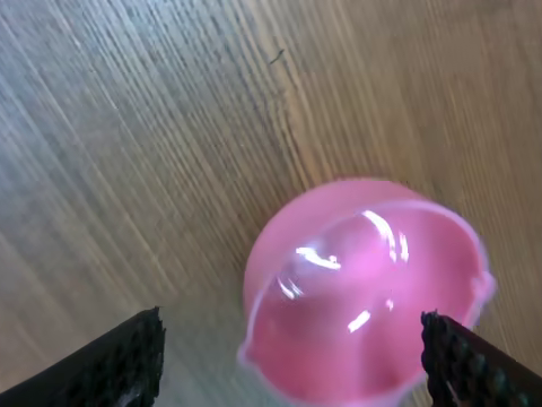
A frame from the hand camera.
Which is closer to the camera if you compare the surface at (147, 386) and the surface at (425, 172)? Format: JSON
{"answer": "surface at (147, 386)"}
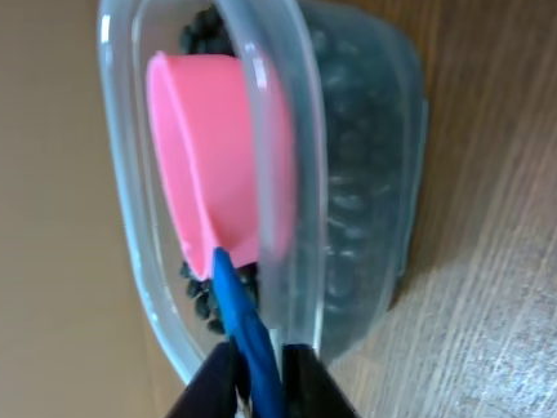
Which is closer to the camera if you compare the surface at (235, 160) and the surface at (196, 385)? Format: JSON
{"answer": "surface at (196, 385)"}
